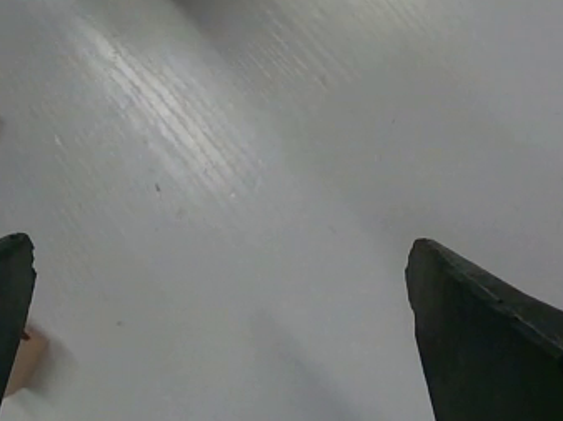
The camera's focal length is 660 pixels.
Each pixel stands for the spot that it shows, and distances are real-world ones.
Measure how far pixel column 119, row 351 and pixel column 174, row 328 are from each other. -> 32 millimetres
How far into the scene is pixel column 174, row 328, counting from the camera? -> 305 millimetres
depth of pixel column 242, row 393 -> 300 millimetres
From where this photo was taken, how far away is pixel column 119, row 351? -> 314 millimetres
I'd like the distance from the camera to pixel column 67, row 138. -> 310 millimetres
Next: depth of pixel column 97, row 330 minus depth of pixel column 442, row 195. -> 45 millimetres
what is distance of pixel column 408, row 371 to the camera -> 281 millimetres
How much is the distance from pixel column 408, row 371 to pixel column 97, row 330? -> 146 millimetres
